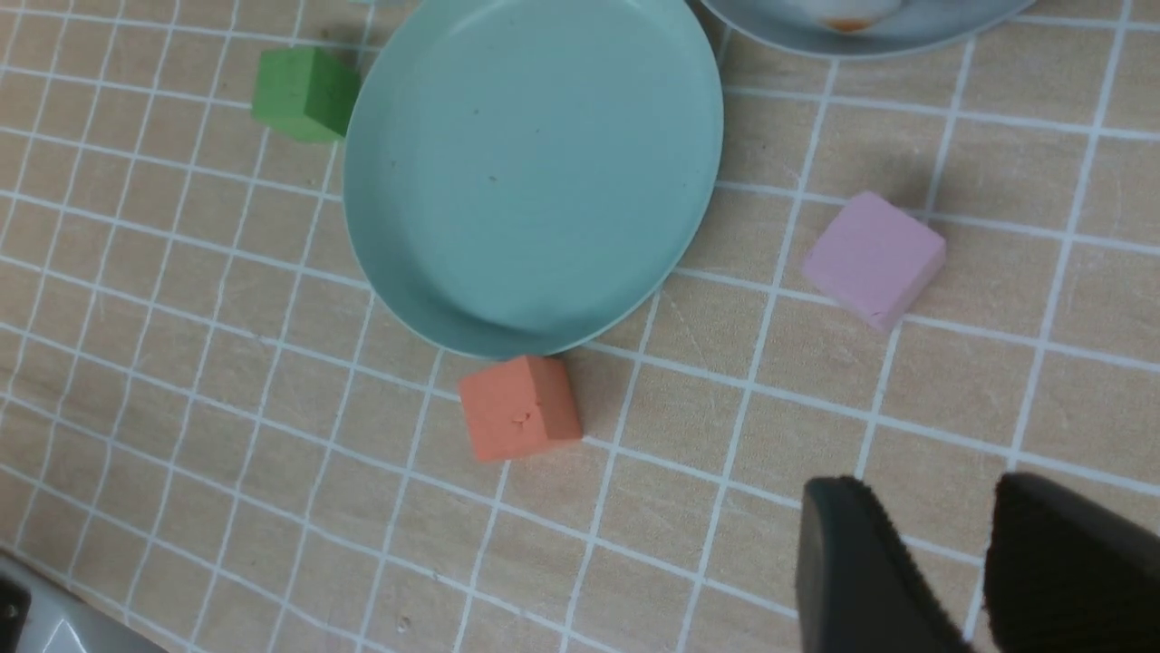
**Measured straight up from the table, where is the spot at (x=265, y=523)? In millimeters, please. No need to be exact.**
0 mm

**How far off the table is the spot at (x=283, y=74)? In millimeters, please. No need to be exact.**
36 mm

